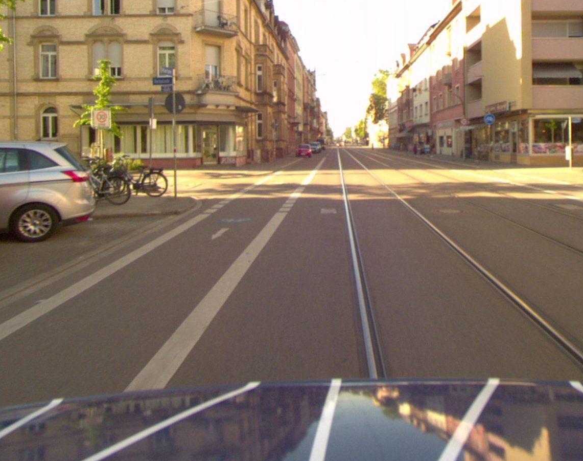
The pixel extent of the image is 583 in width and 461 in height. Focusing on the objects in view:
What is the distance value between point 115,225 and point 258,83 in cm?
2776

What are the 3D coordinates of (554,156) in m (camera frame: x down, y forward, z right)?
(-4.20, 25.63, 15.52)

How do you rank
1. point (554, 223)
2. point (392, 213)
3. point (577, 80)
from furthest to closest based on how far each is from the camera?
point (577, 80), point (392, 213), point (554, 223)

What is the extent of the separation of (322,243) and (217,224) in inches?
122

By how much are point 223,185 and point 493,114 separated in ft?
69.9

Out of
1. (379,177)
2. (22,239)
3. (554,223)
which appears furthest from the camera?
(379,177)

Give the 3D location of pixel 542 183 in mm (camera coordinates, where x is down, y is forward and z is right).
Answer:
(-1701, 16482, 9412)

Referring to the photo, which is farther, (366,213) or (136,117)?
(136,117)

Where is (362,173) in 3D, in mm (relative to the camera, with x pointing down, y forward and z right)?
(-2869, 23087, 3661)

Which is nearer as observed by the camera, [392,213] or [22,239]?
[22,239]

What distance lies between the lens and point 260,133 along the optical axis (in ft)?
122

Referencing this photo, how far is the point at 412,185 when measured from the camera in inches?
660

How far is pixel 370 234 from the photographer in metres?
8.33

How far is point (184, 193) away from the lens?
16.3 meters

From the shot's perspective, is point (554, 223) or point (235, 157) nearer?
point (554, 223)

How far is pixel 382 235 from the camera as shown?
27.3 ft

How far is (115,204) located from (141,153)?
58.8 ft

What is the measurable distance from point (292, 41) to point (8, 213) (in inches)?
2331

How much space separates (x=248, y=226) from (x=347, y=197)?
5148 mm

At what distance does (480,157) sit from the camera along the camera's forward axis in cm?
3535

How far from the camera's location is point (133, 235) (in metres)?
9.22

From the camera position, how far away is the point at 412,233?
27.3 feet

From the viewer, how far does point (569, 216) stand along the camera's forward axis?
9.55 metres
